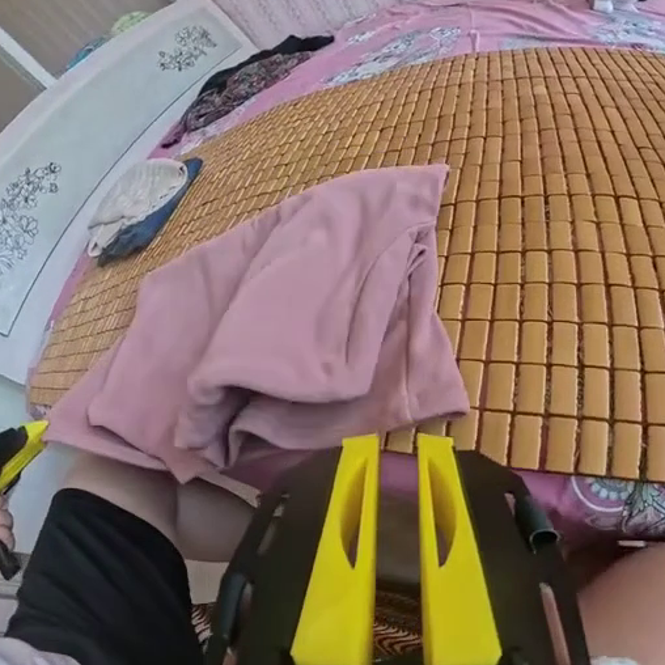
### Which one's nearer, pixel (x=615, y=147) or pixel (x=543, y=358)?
pixel (x=543, y=358)

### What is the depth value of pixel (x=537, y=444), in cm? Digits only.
23.2

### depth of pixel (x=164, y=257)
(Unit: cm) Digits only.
72.1

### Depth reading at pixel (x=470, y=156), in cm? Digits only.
44.5

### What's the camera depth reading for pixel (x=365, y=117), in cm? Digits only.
65.0

